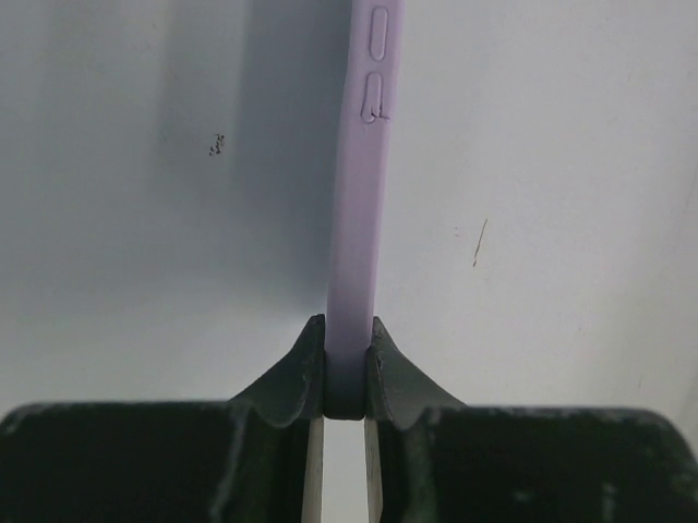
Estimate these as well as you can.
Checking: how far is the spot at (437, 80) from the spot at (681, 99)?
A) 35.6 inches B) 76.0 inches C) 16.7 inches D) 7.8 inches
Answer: D)
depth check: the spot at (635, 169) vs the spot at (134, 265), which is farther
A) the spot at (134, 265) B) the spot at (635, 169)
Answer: B)
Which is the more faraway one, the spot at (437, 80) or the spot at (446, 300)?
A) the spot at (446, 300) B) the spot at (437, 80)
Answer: A)
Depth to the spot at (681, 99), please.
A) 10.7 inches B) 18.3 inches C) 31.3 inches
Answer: A)
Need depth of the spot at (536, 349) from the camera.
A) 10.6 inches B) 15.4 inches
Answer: A)
